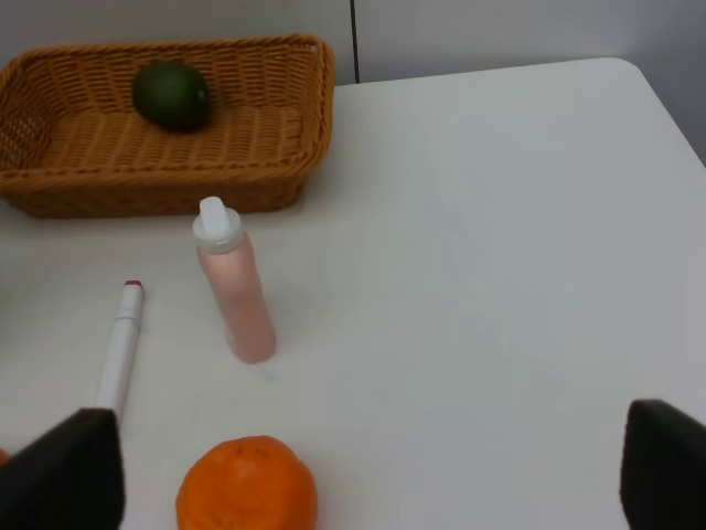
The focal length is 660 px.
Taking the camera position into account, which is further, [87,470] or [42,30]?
[42,30]

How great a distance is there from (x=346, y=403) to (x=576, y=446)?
0.14m

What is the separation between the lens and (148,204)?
535 millimetres

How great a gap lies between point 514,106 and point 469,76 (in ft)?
0.22

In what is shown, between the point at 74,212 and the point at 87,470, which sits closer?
the point at 87,470

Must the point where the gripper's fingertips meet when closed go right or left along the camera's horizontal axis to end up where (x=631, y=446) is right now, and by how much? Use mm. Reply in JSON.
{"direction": "right", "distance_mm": 44}

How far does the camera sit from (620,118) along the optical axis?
23.86 inches

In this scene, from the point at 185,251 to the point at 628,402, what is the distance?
0.34 metres

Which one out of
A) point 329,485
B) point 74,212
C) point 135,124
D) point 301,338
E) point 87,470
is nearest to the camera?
point 87,470

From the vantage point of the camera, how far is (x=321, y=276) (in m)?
0.50

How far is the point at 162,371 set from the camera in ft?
1.48

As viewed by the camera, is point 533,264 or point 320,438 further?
point 533,264

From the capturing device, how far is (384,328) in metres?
0.46

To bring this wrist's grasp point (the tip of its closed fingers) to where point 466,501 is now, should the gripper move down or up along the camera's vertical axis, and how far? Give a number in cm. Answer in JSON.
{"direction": "down", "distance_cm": 10.1}

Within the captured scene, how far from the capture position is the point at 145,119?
648 millimetres

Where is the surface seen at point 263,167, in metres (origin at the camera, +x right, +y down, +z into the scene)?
(-0.065, -0.076, 0.494)

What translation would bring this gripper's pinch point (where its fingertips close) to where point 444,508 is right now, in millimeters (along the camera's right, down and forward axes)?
(48, 104, 258)

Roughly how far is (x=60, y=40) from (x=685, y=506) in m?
0.72

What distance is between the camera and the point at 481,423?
1.345ft

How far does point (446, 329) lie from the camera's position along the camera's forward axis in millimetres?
459

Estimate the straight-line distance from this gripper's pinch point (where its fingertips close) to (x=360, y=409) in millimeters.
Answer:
308

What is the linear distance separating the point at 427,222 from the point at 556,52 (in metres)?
0.29

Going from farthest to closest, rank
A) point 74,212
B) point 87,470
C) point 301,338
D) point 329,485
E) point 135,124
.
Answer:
point 135,124 → point 74,212 → point 301,338 → point 329,485 → point 87,470

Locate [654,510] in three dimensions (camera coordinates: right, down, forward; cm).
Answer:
(4.9, 3.9, 10.8)

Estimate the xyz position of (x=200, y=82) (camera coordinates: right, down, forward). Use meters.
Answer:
(-0.136, -0.169, 0.605)

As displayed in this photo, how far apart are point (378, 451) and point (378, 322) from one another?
0.317ft

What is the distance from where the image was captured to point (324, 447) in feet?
1.33
